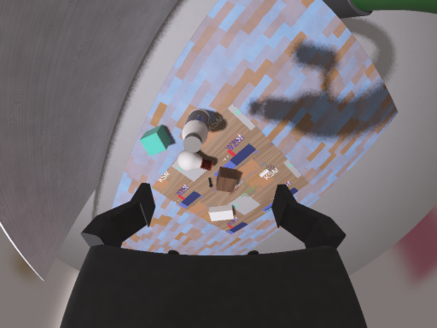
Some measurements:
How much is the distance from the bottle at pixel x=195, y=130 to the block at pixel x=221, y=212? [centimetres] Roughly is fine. 31
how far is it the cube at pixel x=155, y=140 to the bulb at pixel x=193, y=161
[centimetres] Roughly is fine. 10
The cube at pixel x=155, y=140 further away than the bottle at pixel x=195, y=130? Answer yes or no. Yes
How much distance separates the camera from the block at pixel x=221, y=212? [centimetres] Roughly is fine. 54
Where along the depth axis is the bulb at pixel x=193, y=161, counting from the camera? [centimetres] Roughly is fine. 41
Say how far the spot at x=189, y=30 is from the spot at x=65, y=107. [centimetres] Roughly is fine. 71
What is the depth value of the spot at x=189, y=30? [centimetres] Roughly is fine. 79
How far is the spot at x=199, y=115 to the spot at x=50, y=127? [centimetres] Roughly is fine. 48
